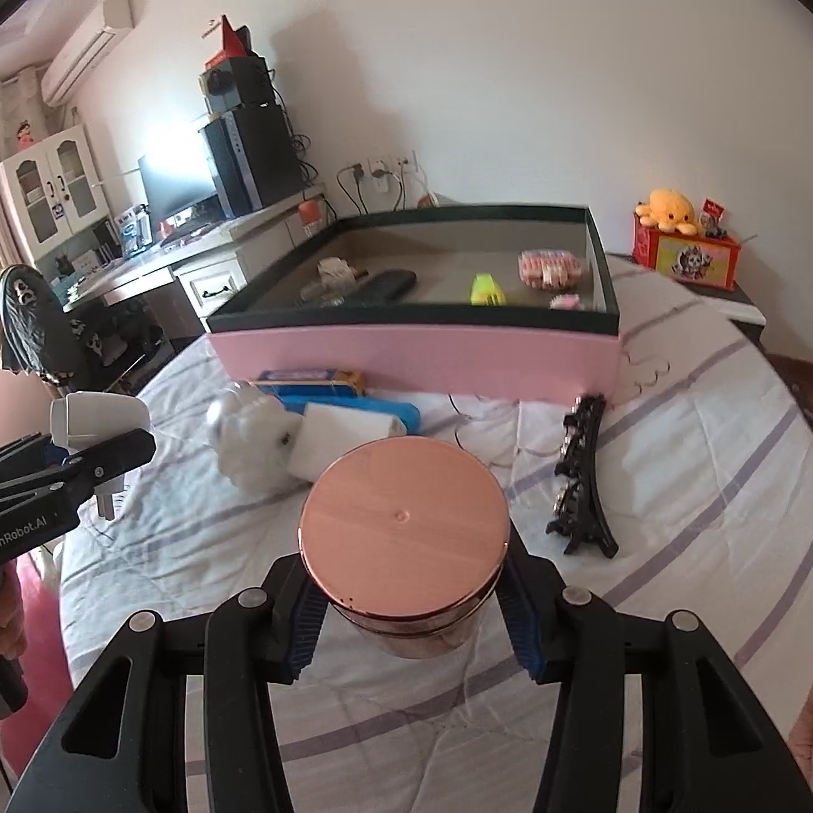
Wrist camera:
1. please estimate depth for the white rectangular charger block
The camera is 18.7 centimetres from the white rectangular charger block.
2. please estimate depth for the black jewelled hair clip
The camera is 15.8 centimetres from the black jewelled hair clip.
3. please estimate depth for the white plush toy
The camera is 17.7 centimetres from the white plush toy.
4. please estimate depth for the striped bedsheet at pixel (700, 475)
The camera is 14.9 centimetres from the striped bedsheet.
5. please estimate depth for the flat lid
The camera is 8.7 centimetres from the flat lid.
6. width of the flat lid?
It measures about 5.0 centimetres.
